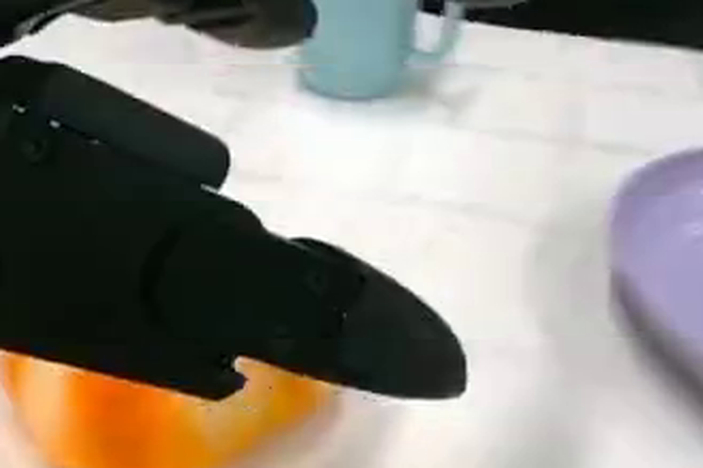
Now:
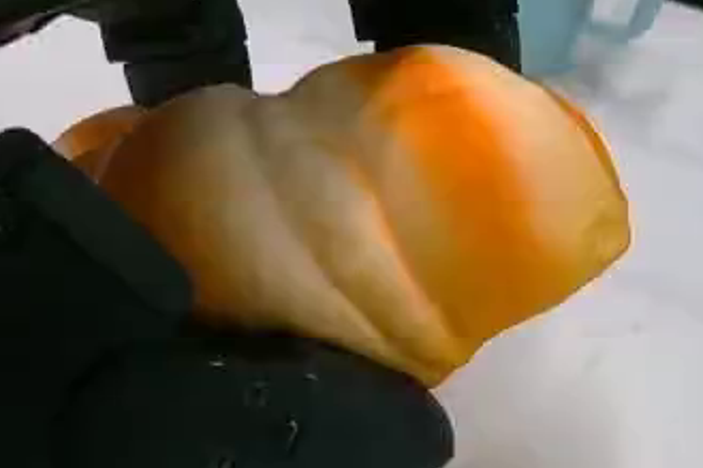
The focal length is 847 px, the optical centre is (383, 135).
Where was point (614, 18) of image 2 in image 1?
[431, 41]
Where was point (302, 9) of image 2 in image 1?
[205, 67]
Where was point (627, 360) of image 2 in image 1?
[455, 247]
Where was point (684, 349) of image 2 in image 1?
[489, 237]
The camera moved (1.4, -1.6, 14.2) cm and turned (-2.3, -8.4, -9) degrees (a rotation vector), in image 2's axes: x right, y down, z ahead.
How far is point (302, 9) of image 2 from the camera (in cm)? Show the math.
Same point in image 1: (205, 67)
Lens distortion: small
With the camera's turn undone = (205, 67) rotated by (2.3, 8.4, 9) degrees = (346, 17)
Parallax in x = 346 - 302 = 44 px
Pixels from centre = 346 - 383 = -37 px
Depth = (focal length · move right - pixels from centre · move ahead) / parallax = (847 · 1.4 - (-37) · 14.2) / 44 = (1185.8 - (-525.4)) / 44 = 1711.2 / 44 = 38.9 cm
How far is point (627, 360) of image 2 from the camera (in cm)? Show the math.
Same point in image 1: (455, 247)
Lens distortion: small
With the camera's turn undone = (455, 247) rotated by (2.3, 8.4, 9) degrees = (565, 235)
Parallax in y = 235 - 360 = -125 px
Pixels from centre = 235 - 135 = 100 px
Depth = (focal length · move down - pixels from centre · move ahead) / parallax = (847 · (-1.6) - 100 · 14.2) / (-125) = (-1355.2 - 1420) / (-125) = -2775.2 / (-125) = 22.2 cm
